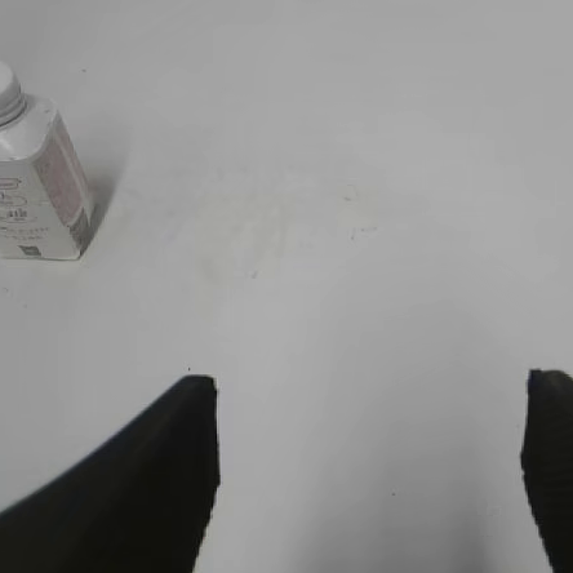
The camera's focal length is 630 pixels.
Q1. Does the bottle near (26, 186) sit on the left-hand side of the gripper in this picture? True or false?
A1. true

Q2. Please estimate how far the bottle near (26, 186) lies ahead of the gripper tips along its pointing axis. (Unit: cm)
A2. 26.8 cm

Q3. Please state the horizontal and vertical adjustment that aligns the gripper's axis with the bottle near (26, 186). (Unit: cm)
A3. left: 19.8 cm, down: 2.8 cm

